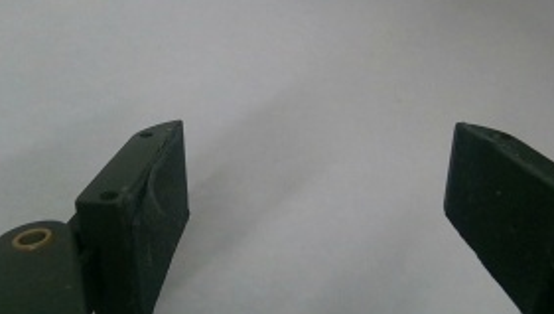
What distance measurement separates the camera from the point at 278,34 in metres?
0.170

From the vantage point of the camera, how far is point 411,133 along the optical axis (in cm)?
17.6

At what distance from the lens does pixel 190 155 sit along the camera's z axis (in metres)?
0.139

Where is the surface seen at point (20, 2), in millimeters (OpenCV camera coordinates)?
(-83, -50, 136)

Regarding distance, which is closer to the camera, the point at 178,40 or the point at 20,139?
the point at 20,139

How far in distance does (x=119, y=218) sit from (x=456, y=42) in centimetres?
19.2

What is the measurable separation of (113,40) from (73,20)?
1.4 cm

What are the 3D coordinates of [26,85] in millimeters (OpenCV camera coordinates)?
(-75, -21, 127)

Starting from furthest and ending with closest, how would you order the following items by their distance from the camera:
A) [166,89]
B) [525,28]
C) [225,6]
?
[525,28] → [225,6] → [166,89]

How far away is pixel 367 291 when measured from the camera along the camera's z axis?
14.5cm

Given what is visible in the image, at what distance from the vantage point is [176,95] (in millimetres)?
144

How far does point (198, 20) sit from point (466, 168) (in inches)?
4.27

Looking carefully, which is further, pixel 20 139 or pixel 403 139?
pixel 403 139

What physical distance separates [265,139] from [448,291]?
0.283 feet

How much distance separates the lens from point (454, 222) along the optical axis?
10.5 centimetres

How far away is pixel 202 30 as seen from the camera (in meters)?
0.157

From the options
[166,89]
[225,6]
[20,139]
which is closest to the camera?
[20,139]

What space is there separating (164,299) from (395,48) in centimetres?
14.1

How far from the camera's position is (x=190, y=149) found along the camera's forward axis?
13.9 centimetres

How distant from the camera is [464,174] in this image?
98mm

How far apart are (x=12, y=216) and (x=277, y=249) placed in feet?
0.250

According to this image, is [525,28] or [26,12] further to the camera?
[525,28]

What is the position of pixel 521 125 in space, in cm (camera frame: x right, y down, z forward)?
(11.7, -1.5, 20.4)
